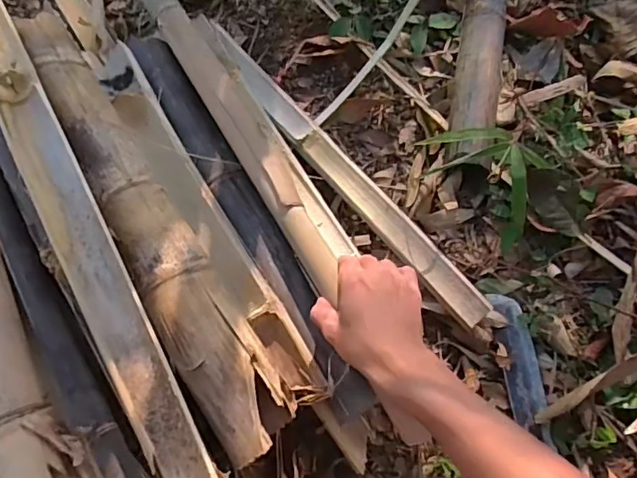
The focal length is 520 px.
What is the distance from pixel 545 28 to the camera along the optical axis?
694 mm

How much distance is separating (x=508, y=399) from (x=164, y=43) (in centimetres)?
60.5

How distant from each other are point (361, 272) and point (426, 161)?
273 millimetres

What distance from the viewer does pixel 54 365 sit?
0.455 m

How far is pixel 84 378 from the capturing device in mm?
452

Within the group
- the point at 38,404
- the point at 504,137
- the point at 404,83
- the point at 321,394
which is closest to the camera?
the point at 38,404

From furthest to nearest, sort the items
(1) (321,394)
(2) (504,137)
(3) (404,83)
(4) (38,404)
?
(3) (404,83)
(2) (504,137)
(1) (321,394)
(4) (38,404)

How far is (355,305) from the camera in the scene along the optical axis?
45.4 centimetres

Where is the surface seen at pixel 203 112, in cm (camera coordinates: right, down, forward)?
(-14.1, -15.6, 63.6)

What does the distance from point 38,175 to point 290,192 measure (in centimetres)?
24.4

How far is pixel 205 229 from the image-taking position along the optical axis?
0.578 m

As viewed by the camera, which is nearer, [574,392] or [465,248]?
[574,392]

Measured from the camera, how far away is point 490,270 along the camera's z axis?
0.625 meters

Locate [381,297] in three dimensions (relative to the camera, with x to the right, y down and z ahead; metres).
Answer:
(0.054, 0.050, 0.451)

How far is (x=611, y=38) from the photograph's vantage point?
695 millimetres

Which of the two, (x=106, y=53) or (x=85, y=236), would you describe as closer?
(x=85, y=236)

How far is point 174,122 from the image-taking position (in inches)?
24.32

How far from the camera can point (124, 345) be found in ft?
1.401

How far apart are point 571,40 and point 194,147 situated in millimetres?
544

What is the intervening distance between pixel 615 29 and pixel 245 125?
1.707 feet

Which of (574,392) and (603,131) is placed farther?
(603,131)

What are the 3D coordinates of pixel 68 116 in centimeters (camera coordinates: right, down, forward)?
(-25.3, -12.5, 52.7)

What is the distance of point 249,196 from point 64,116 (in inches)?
8.22
